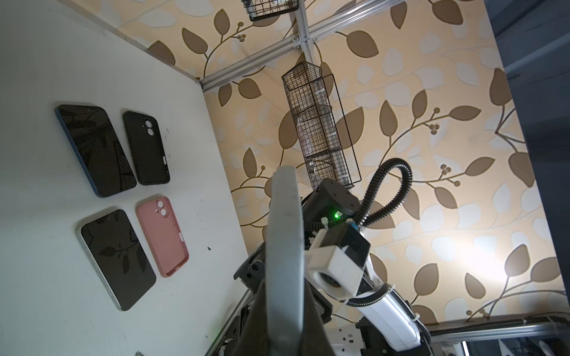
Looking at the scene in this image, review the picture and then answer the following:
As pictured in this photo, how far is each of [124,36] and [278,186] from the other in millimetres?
647

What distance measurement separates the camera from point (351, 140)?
68.8 centimetres

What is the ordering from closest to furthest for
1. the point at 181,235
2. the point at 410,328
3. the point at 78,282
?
1. the point at 78,282
2. the point at 410,328
3. the point at 181,235

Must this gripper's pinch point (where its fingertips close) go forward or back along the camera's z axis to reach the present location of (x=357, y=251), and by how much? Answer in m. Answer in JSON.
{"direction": "forward", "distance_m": 0.084}

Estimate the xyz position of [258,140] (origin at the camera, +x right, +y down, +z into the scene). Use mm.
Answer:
(-101, -138, 774)

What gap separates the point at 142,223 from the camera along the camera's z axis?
1.262 feet

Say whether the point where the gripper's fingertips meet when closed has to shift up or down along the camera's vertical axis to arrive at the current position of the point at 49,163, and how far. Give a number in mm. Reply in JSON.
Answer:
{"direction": "up", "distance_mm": 71}

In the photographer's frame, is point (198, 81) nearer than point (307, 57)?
No

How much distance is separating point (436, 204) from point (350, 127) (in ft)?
1.19

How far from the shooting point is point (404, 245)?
0.67 meters

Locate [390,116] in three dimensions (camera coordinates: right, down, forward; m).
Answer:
(0.352, -0.192, 0.660)

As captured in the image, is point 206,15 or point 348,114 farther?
point 348,114

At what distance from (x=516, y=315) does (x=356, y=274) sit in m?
0.86

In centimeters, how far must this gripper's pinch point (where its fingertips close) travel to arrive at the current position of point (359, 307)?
32.3

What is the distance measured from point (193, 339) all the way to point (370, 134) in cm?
71.8

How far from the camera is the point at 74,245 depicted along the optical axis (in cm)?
28.6

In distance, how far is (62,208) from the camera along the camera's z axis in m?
0.28

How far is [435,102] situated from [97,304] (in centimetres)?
91.8

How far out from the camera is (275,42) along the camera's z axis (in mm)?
693

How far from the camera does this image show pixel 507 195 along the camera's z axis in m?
0.60

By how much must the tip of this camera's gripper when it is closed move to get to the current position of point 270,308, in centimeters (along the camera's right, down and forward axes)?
(-0.3, -1.5, -3.6)

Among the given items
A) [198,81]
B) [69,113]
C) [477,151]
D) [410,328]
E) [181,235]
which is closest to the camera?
[69,113]

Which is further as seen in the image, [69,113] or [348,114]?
[348,114]

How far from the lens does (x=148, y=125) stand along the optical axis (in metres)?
0.46

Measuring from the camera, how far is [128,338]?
317 mm

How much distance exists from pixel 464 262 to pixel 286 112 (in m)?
0.76

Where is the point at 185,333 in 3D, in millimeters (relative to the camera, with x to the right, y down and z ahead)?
(-206, 301, 412)
